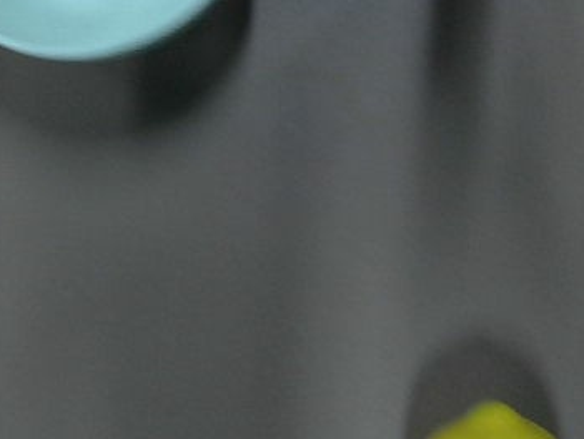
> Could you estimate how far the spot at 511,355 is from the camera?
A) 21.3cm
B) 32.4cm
B
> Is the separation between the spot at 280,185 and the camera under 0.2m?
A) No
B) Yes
A
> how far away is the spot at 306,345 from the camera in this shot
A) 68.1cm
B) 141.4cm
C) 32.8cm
C
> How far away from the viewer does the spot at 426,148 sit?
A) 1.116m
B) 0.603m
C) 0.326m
C
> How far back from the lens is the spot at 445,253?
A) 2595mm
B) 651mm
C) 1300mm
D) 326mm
D
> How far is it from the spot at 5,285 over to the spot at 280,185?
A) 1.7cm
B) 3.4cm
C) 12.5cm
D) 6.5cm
C
